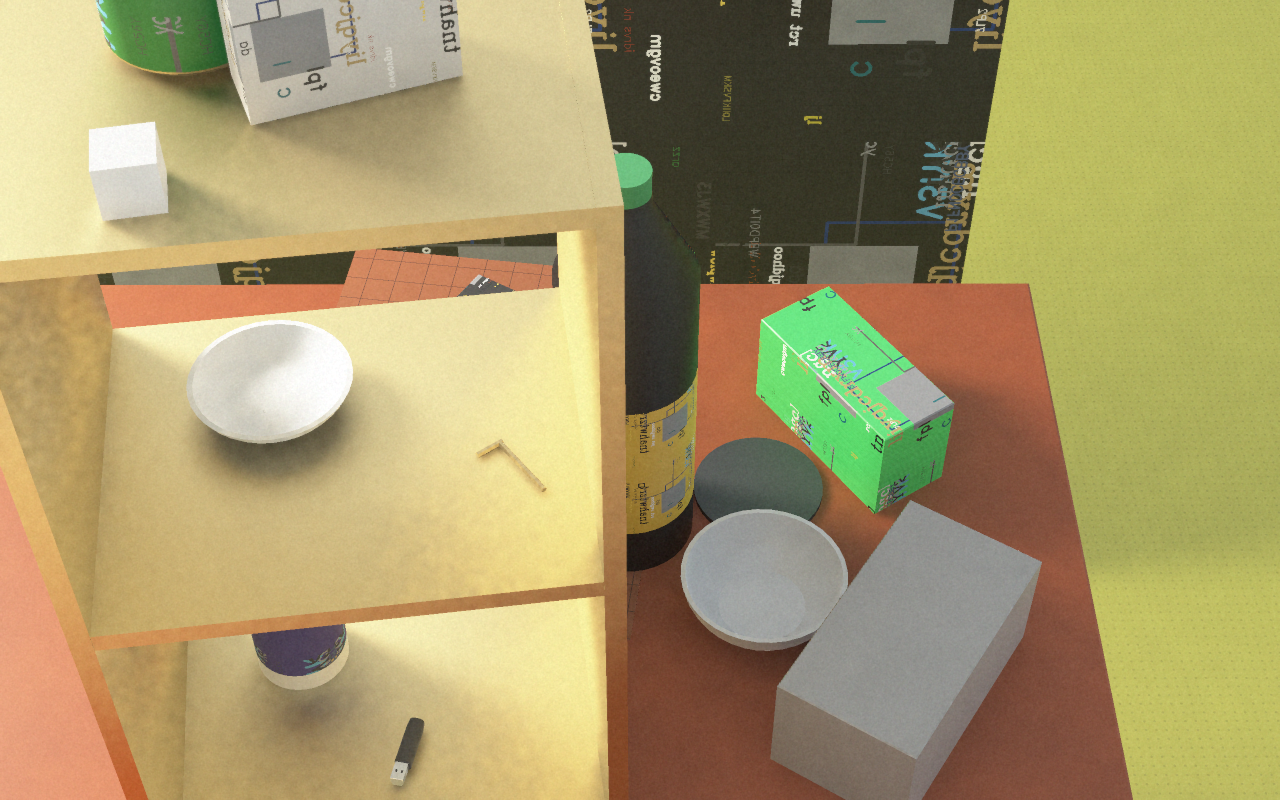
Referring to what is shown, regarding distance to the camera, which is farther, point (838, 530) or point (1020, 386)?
point (1020, 386)

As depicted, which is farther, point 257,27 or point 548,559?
point 548,559

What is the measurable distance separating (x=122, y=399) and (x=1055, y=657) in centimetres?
60.2

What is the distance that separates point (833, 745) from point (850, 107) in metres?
0.72

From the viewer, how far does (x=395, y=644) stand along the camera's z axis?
47.95 inches

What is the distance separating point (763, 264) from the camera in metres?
1.81

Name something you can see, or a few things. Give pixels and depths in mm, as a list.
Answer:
- block [128, 171]: 743 mm

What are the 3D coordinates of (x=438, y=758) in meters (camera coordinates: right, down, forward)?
(-0.122, 0.217, 1.161)

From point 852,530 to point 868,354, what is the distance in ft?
0.39

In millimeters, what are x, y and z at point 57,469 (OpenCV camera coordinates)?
(-270, 32, 886)

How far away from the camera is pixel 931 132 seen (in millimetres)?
1690

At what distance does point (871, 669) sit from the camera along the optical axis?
1123 millimetres

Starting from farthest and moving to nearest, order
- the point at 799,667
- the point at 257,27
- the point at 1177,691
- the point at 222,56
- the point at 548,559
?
the point at 1177,691, the point at 799,667, the point at 548,559, the point at 222,56, the point at 257,27

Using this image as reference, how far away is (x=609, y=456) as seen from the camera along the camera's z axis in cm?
87.5

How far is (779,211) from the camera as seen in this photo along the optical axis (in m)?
1.76

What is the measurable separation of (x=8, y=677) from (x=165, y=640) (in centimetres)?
33.6

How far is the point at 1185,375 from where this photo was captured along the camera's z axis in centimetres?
241.5

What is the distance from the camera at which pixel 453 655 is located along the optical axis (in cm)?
121.2
